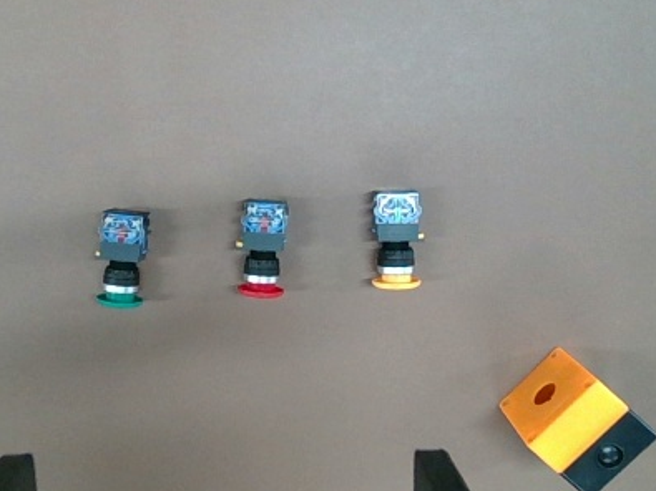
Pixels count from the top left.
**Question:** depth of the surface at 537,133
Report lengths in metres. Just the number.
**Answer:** 0.522

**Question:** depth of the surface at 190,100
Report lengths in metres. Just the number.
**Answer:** 0.504

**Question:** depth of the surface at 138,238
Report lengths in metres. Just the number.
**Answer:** 0.497

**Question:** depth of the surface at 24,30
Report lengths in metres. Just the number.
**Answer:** 0.487

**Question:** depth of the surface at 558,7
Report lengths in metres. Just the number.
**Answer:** 0.504

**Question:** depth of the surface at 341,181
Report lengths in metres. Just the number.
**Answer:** 0.522

